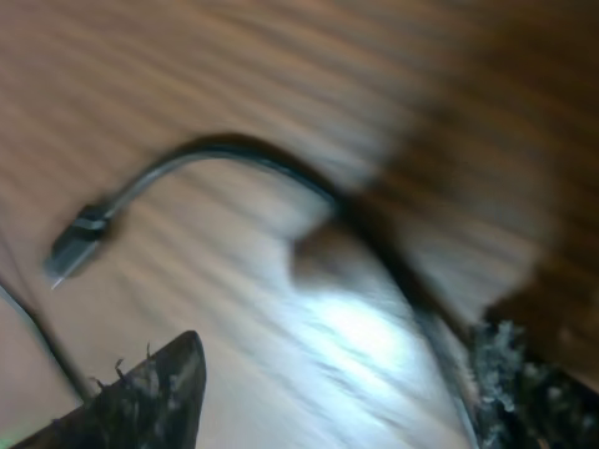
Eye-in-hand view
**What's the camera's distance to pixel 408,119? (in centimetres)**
8.5 cm

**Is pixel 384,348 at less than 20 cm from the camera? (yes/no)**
yes

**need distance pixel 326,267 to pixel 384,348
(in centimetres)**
2.7 cm

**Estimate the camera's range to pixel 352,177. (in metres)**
0.096 m

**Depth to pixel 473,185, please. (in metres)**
0.083 m

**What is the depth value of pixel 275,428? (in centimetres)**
14.1 cm

